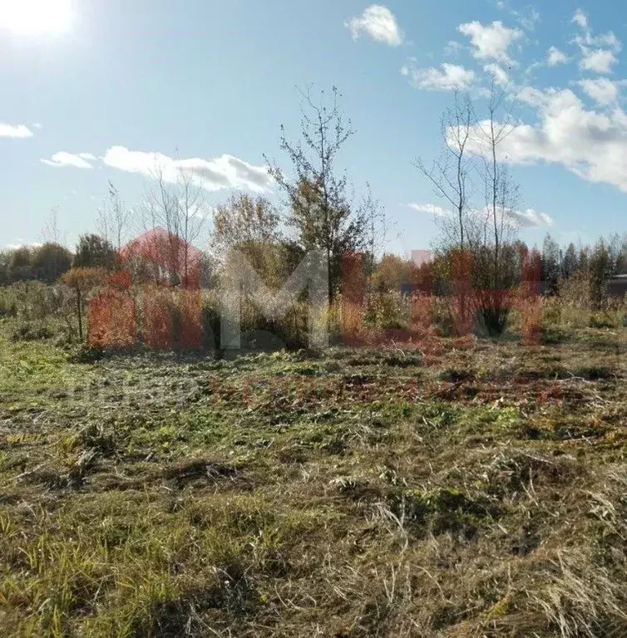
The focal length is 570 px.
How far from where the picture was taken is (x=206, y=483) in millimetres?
3521

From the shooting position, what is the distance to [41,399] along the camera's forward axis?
605 cm

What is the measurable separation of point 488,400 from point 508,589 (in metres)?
2.99

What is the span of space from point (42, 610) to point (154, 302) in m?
8.46

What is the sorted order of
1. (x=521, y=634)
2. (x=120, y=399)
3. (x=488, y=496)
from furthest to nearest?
(x=120, y=399) → (x=488, y=496) → (x=521, y=634)

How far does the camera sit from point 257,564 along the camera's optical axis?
2578mm

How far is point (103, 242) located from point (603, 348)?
59.3 feet

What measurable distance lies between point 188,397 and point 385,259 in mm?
8452

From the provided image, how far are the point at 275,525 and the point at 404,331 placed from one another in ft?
25.0

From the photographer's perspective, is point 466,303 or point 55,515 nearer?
point 55,515

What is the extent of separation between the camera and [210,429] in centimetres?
472

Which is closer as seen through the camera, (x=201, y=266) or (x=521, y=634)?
(x=521, y=634)

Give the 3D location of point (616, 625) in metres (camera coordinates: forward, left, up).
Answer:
(2.02, -1.07, -1.08)

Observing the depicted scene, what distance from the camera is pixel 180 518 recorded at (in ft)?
9.91

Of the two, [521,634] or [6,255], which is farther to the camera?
[6,255]

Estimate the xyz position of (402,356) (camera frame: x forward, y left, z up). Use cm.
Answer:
(746, -116, -49)

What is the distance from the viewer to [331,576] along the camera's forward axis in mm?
2479

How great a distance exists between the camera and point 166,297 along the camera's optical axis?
1057 cm

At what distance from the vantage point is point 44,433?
15.7 ft

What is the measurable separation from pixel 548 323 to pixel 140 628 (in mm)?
10061

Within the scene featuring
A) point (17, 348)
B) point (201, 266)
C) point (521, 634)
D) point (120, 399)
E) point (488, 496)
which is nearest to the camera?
point (521, 634)

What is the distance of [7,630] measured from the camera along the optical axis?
221cm

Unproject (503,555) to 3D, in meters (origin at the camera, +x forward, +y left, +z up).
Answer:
(2.53, -0.84, -1.04)
